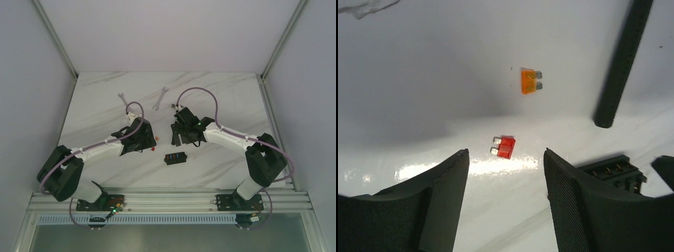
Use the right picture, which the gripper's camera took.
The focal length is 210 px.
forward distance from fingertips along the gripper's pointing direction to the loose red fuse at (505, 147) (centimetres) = 2.1
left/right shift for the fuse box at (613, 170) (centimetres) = right by 12.4
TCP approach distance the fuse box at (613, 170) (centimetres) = 2.3
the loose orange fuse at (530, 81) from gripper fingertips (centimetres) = 6.7
